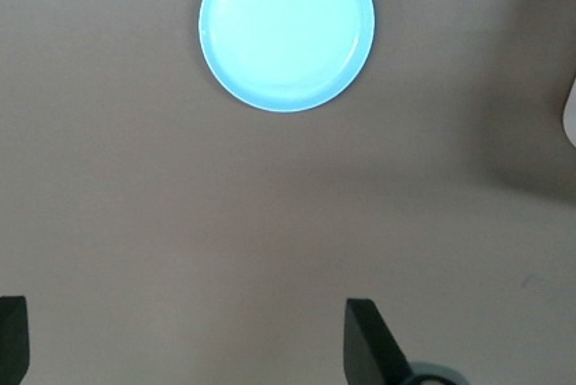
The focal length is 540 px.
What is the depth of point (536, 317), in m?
0.637
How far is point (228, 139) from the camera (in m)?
0.623
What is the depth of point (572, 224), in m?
0.612
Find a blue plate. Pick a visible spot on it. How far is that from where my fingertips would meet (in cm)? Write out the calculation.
Where the fingertips would meet: pixel (185, 329), depth ≈ 16.4 cm
Blue plate: pixel (288, 15), depth ≈ 58.6 cm
Forward = object depth - fingertip depth = 58.6 - 16.4 = 42.2 cm
Right of the fingertips ≈ 8.5 cm
Down from the fingertips ≈ -18.1 cm
Straight-line distance = √(forward² + right² + down²) = √(42.2² + 8.5² + (-18.1)²) = 46.7 cm
